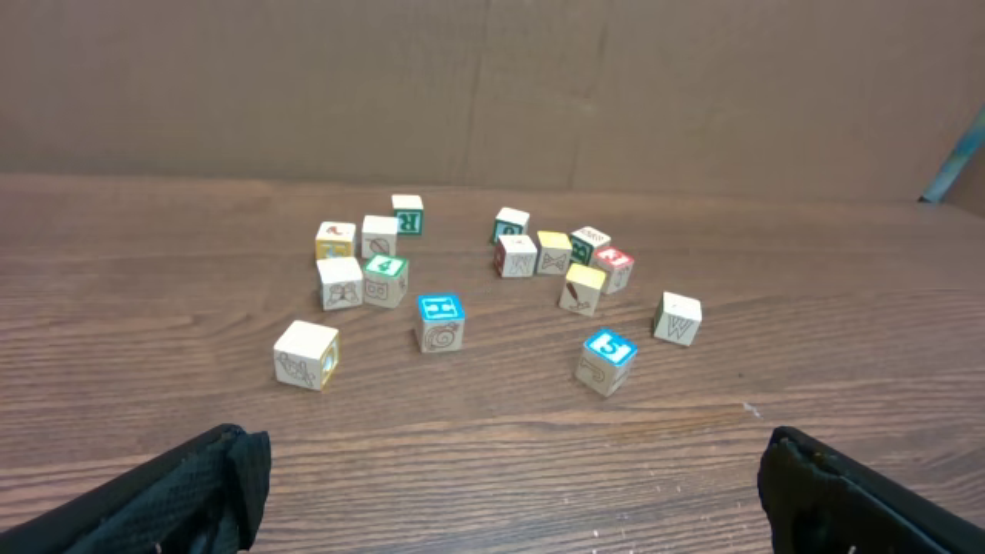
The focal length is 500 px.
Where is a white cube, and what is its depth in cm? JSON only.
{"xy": [305, 348], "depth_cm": 31.0}
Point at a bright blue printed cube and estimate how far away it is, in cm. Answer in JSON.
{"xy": [607, 360], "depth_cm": 34.4}
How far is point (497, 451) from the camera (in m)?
0.303
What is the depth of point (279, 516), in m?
0.250
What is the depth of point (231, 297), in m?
0.387
